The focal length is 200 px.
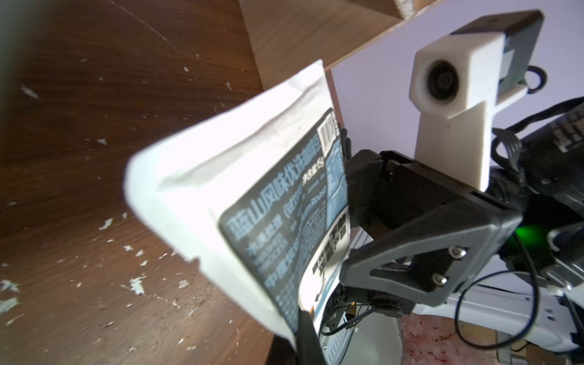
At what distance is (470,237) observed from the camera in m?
0.105

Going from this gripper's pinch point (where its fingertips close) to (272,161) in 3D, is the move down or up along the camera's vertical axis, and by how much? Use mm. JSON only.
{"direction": "up", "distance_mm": 61}

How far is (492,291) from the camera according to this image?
1.127ft

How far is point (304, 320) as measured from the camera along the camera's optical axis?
0.084 meters

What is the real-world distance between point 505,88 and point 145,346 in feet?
0.981

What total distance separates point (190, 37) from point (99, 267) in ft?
0.785

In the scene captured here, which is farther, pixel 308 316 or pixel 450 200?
pixel 450 200

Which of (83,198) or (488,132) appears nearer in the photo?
(488,132)

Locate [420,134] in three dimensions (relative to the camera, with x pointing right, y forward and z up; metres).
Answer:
(0.095, 0.152, 0.044)

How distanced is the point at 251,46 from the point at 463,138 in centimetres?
31.6

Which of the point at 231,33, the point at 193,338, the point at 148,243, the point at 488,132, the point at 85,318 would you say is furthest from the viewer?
the point at 231,33

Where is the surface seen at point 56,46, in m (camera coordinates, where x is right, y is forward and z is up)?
(-0.175, 0.152, 0.105)

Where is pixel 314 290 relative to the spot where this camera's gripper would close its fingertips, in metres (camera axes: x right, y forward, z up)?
(0.011, 0.006, 0.008)

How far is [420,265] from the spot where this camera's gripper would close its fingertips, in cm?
8.8

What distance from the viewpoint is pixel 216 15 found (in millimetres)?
270

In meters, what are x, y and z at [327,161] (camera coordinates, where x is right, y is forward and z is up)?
(0.016, 0.094, 0.015)

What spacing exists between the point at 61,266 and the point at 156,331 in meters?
0.087

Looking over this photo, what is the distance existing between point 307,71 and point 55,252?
198mm

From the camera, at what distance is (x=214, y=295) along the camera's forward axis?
0.749 ft

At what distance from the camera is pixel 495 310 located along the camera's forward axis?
32.0 centimetres

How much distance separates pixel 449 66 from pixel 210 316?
27.8 centimetres

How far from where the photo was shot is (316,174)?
87mm

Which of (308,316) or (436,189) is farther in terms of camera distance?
(436,189)

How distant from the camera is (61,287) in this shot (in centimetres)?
14.1

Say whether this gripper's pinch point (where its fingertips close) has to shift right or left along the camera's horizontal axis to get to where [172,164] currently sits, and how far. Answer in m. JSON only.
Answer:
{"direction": "left", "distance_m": 0.027}

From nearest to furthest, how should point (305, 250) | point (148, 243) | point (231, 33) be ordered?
point (305, 250) → point (148, 243) → point (231, 33)

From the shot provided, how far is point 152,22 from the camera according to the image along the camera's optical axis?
206mm
